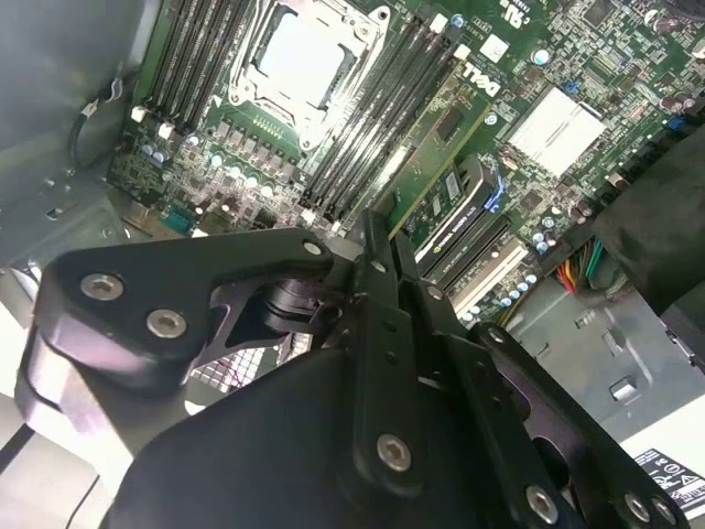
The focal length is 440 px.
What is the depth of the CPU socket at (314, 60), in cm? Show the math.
Actual span ~ 7.6 cm
Endpoints: (252, 23), (359, 87)
Apparent span = sqrt((359 - 252)**2 + (87 - 23)**2) = 125 px
Depth = focal length * actual span / apparent span = 440 * 7.6 / 125 = 26.8 cm
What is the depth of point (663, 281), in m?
0.219
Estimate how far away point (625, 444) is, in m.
0.221
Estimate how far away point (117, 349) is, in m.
0.068
